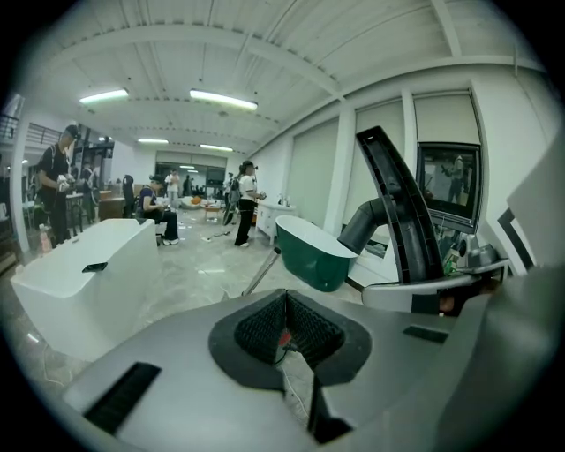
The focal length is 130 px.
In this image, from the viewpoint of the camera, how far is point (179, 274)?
1267 mm

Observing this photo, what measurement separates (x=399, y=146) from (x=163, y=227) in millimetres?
3811

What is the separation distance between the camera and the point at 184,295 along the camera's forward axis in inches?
39.55

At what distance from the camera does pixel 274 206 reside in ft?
8.434

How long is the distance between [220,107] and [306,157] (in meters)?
2.250

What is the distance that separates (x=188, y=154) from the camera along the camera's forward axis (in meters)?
4.189

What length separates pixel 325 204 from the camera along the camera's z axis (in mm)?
2256

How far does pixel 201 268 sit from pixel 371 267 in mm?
2063

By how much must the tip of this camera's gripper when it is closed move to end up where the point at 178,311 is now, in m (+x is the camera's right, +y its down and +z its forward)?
(-0.893, 0.677, 0.711)

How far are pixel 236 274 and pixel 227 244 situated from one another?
95.4 cm

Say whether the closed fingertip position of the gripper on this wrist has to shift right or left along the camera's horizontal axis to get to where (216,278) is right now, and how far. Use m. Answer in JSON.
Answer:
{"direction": "left", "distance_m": 0.788}

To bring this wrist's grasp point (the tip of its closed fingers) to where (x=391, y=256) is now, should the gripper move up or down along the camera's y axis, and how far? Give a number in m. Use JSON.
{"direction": "down", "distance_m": 0.294}

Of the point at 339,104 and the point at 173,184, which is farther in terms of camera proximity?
the point at 173,184

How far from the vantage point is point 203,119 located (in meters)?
2.713

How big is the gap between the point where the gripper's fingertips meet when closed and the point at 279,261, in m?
1.972

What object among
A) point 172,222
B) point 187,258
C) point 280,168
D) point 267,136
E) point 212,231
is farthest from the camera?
point 267,136

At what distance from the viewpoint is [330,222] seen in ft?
6.451

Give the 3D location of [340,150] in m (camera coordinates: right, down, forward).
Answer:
(0.838, -1.111, 1.778)

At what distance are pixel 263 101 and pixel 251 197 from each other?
208.8cm

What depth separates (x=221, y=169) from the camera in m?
4.765

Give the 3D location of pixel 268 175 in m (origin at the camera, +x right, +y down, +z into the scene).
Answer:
(-0.482, -1.488, 3.899)

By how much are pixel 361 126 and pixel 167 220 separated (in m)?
3.440

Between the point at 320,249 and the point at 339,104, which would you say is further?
the point at 339,104

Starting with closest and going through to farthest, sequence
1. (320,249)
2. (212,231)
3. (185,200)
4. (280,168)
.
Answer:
(320,249)
(212,231)
(280,168)
(185,200)

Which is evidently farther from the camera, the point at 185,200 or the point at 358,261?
the point at 185,200

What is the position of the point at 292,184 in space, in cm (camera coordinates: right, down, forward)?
(19.0, -93.5, 309.9)

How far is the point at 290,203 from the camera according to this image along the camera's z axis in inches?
123.17
